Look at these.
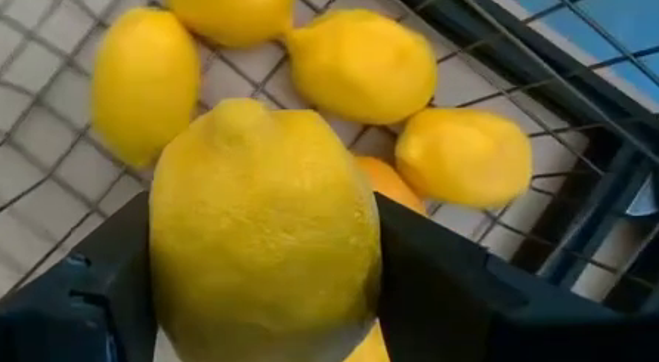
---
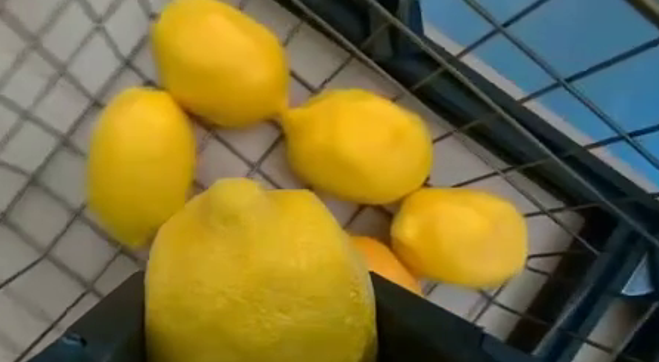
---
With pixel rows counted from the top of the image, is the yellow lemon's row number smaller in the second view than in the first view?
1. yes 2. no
2
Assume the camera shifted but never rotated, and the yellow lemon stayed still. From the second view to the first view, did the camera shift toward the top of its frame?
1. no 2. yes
1
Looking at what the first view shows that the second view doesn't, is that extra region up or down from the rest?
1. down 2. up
1
